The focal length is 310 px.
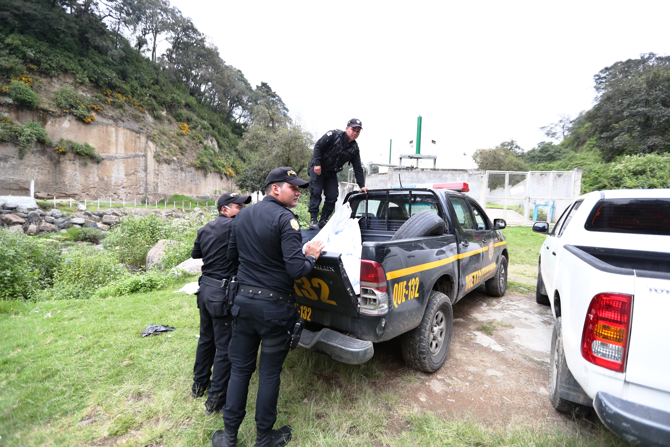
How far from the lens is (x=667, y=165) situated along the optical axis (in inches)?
506

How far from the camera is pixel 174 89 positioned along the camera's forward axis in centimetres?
3672

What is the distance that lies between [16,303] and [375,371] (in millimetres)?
6903

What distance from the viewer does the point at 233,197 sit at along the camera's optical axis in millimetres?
3143

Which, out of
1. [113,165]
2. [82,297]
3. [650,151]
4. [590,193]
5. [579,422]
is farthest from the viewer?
[113,165]

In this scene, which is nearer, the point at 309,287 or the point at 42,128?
the point at 309,287

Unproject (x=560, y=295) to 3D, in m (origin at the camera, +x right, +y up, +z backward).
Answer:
(1.86, -0.59, -2.59)

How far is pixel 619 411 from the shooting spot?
5.05 feet

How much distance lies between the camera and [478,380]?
302 centimetres

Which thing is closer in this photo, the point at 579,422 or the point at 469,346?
the point at 579,422

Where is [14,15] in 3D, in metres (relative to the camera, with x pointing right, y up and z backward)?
(-25.69, 16.66, -25.12)

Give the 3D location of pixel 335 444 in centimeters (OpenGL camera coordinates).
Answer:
(1, -154, -218)

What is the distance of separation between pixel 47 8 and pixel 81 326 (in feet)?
120

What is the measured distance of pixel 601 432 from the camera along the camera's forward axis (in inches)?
88.1

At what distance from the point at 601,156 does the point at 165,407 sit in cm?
3139

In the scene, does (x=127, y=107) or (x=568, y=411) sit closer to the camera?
(x=568, y=411)

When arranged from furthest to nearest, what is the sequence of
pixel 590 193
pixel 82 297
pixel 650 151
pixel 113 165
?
pixel 113 165, pixel 650 151, pixel 82 297, pixel 590 193

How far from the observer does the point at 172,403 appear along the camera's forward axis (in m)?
2.68

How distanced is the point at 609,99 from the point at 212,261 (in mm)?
30920

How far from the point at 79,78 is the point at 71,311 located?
3107 cm

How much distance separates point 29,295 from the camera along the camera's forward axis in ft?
22.2

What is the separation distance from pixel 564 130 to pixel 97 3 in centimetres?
5851

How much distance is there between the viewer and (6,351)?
3.73 metres
